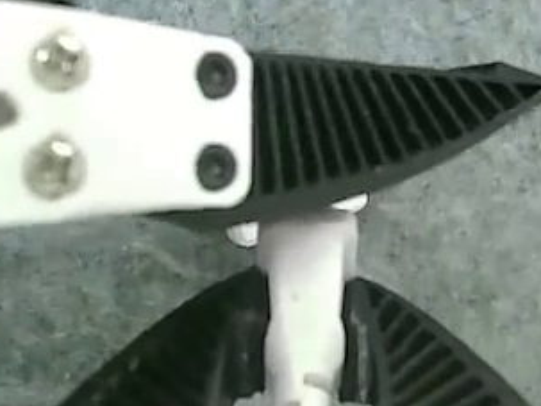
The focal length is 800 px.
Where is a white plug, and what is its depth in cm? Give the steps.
Location: (306, 337)
Opposite edges: (265, 356), (343, 356)
Size in pixels = 343 - 265 = 78 px
Real size: about 1.2 cm
Depth = focal length * real size / size in pixels = 800 * 1.2 / 78 = 12.3 cm
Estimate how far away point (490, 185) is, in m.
0.319
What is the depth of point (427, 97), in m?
0.114
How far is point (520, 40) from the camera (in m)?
0.323
